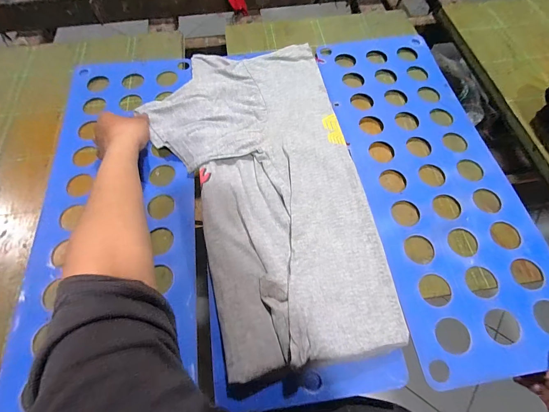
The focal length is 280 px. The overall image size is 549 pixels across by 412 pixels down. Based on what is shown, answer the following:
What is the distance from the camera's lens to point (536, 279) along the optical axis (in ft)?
1.198

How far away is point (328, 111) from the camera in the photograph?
1.537 feet

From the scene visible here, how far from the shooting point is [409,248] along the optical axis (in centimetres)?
38.7

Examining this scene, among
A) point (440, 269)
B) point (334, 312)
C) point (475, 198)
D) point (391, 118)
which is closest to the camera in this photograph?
point (334, 312)

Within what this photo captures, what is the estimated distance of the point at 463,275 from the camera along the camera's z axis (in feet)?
1.203

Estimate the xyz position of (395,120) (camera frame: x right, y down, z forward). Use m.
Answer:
(0.204, -0.145, 0.479)

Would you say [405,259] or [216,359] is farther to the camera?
[405,259]

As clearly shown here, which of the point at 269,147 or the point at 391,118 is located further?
the point at 391,118

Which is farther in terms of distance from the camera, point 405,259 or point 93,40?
point 93,40

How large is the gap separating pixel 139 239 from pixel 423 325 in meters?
0.339

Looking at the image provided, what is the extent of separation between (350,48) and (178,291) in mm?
534

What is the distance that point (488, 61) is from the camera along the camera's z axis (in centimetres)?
54.7

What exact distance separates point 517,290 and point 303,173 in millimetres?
311

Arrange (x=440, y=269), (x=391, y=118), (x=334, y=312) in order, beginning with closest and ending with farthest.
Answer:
(x=334, y=312) < (x=440, y=269) < (x=391, y=118)

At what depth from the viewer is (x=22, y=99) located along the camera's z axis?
1.622ft

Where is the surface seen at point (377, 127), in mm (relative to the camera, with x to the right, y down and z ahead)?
(171, -131, 473)

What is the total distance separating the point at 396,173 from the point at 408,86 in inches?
7.51

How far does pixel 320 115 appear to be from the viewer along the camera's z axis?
1.515 feet

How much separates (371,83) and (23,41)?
28.27 inches

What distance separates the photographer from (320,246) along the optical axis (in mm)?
367

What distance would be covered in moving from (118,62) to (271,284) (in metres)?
0.516

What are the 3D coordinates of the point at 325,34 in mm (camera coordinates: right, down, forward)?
(107, -356, 590)

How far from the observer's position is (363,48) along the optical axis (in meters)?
0.553
